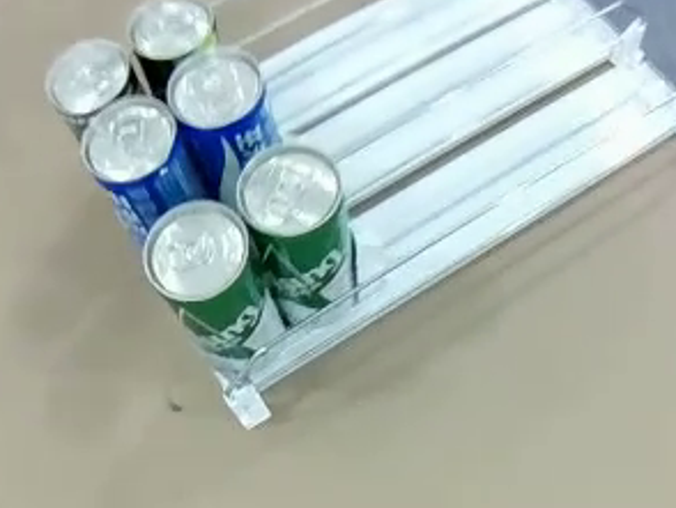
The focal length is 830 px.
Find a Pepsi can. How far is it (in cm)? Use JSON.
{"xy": [219, 93], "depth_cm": 42.2}
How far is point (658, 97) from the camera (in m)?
0.55
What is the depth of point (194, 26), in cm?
46.1
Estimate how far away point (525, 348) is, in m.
0.51
